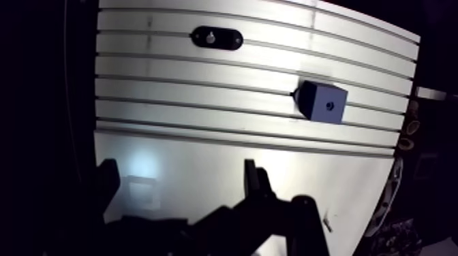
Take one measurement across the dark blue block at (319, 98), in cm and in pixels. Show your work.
True size ≈ 7.8 cm
Endpoints: (315, 121), (322, 83)
Size in the image = sqrt((322 - 315)^2 + (121 - 83)^2) = 39 px
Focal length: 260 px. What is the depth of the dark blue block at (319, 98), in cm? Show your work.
Distance = focal length * true size / size in the image = 260 * 7.8 / 39 = 52.0 cm
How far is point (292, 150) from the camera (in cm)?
60.6
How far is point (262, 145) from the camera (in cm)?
59.7
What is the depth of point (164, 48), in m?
0.513
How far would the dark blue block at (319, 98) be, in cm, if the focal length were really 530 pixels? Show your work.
Distance = focal length * true size / size in the image = 530 * 7.8 / 39 = 106.0 cm
